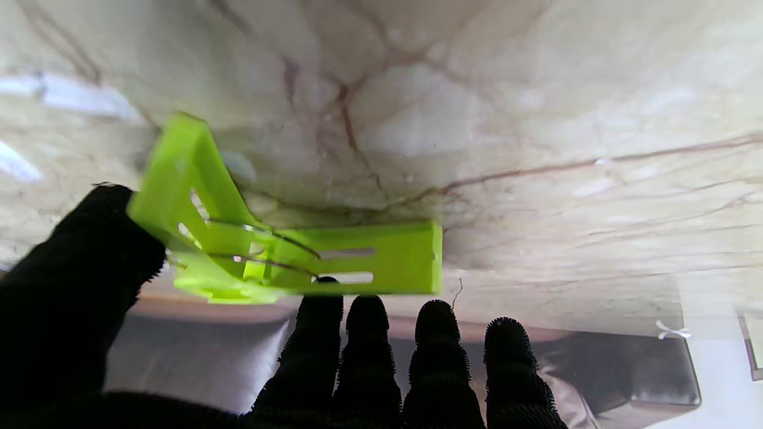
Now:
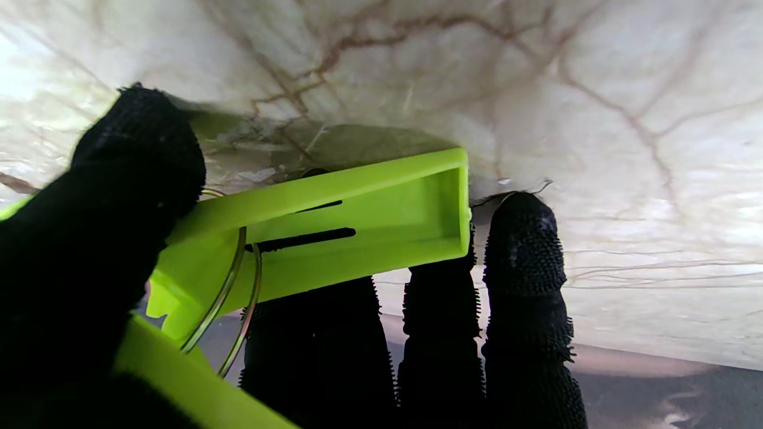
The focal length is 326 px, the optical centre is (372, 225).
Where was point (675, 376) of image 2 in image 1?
[547, 338]
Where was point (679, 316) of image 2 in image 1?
[514, 302]
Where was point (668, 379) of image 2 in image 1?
[542, 340]
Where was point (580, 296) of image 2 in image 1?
[459, 295]
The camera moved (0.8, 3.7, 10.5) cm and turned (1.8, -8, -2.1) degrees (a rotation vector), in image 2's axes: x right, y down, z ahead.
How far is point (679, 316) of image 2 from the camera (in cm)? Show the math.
Match in image 1: (514, 302)
Lens distortion: small
With the camera's turn undone = (514, 302) rotated by (-1.8, 8, 2.1) degrees = (570, 326)
Parallax in x = 570 − 679 = -109 px
Pixels from centre = 570 − 372 = 198 px
Depth = (focal length × move right − pixels from centre × move ahead) ÷ parallax = (326 × 0.8 − 198 × 10.5) ÷ (-109) = (260.8 − 2079) ÷ (-109) = -1818.2 ÷ (-109) = 16.7 cm
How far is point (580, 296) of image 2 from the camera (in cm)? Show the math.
Match in image 1: (459, 295)
Lens distortion: small
With the camera's turn undone = (459, 295) rotated by (-1.8, 8, 2.1) degrees = (508, 314)
Parallax in x = 508 − 580 = -72 px
Pixels from centre = 508 − 372 = 136 px
Depth = (focal length × move right − pixels from centre × move ahead) ÷ parallax = (326 × 0.8 − 136 × 10.5) ÷ (-72) = (260.8 − 1428) ÷ (-72) = -1167.2 ÷ (-72) = 16.2 cm
